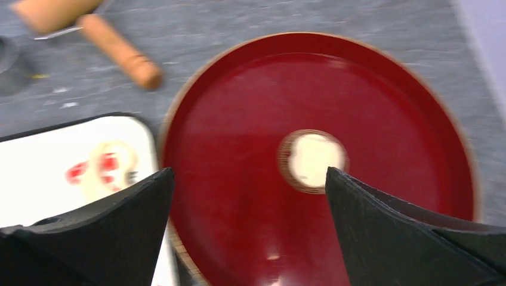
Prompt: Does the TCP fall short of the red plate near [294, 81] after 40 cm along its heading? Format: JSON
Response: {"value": false}

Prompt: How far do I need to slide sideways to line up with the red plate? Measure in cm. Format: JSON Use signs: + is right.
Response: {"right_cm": 5.1}

